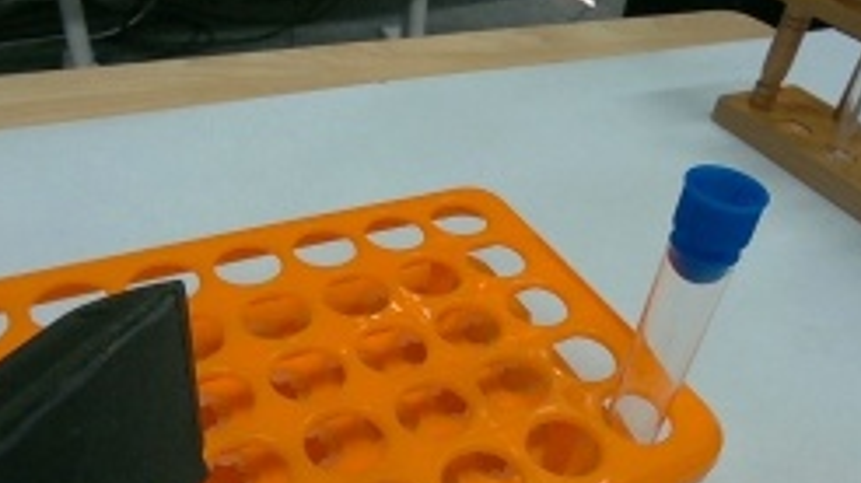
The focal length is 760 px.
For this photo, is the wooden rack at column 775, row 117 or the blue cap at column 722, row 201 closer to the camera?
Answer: blue cap
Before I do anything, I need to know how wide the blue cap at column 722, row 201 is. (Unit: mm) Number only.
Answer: 15
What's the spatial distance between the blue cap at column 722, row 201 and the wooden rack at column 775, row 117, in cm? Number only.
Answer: 31
